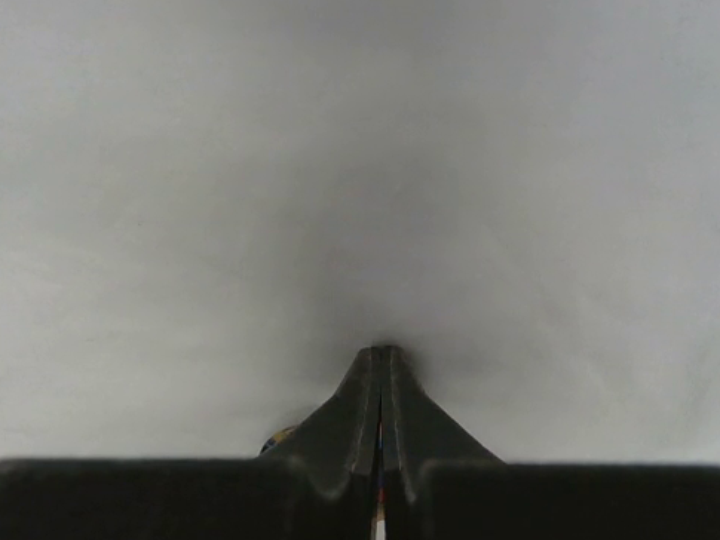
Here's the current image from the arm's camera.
Input: Range to the spot at (719, 211)?
Output: 12.2 centimeters
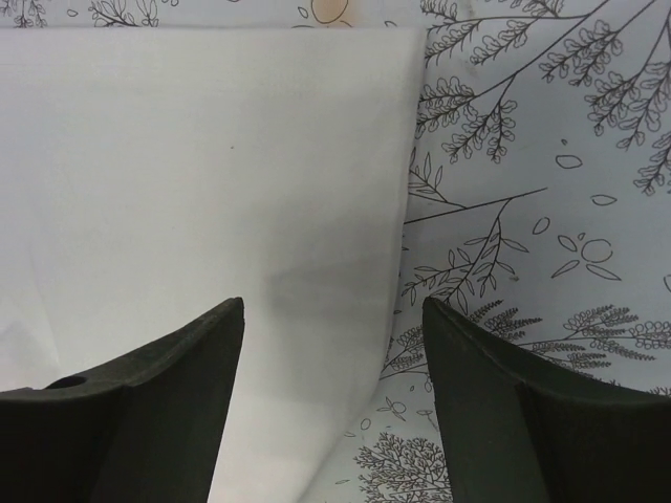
Input: Range to the spot at (618, 265)?
Output: 12.4 centimeters
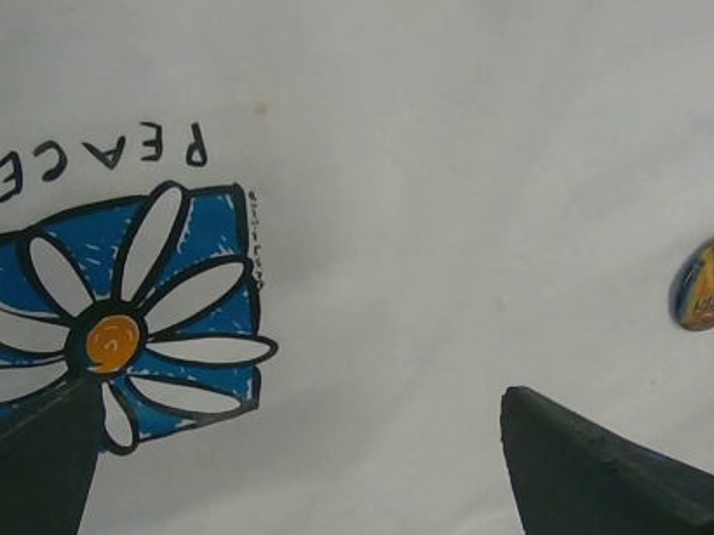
Input: Range to the spot at (565, 218)?
Output: 22.4 centimeters
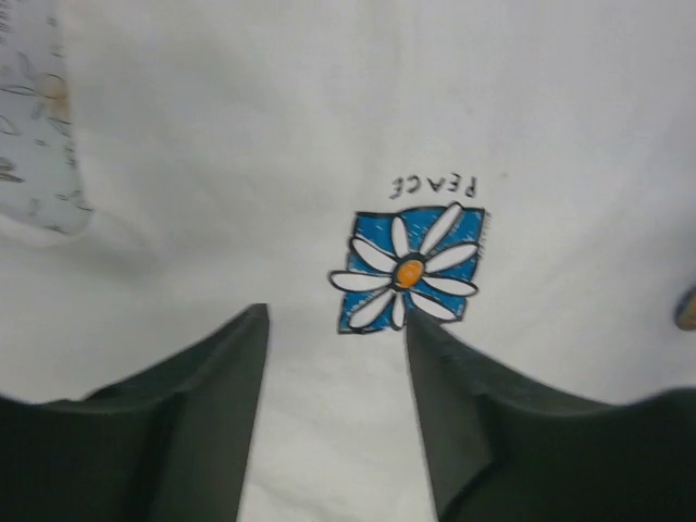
Input: Range to the spot at (168, 72)?
Output: 15.9 centimeters
